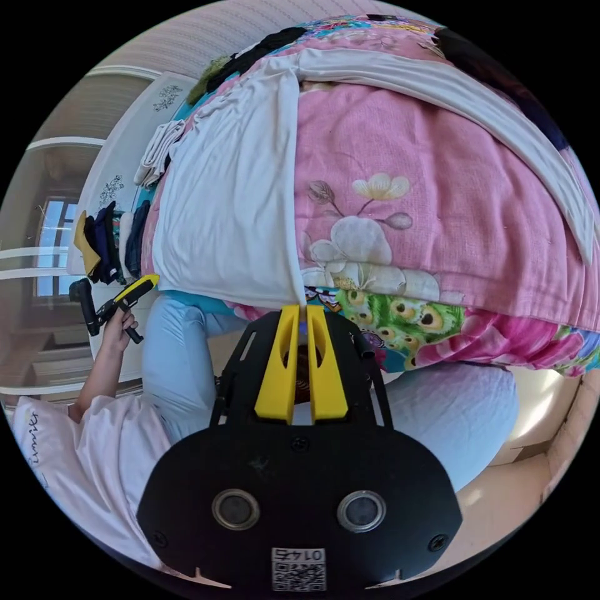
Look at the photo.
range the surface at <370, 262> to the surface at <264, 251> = 12 centimeters
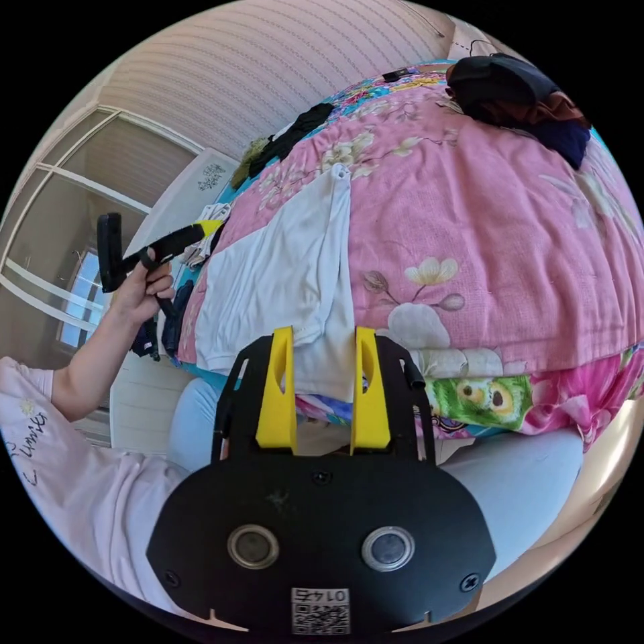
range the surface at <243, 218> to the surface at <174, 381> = 146 centimeters
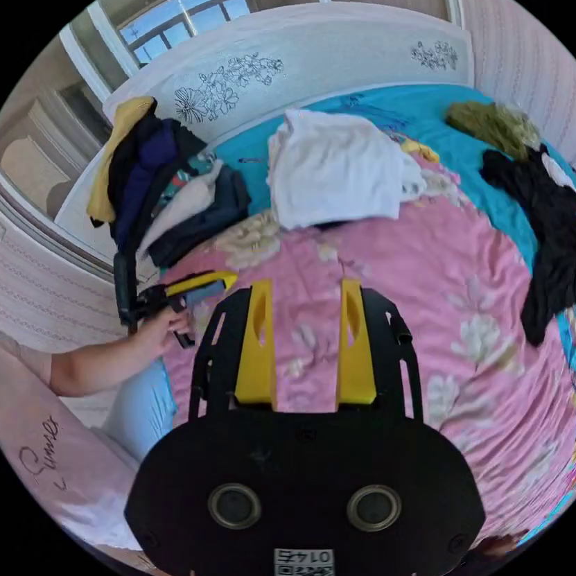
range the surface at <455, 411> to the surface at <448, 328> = 16 centimeters
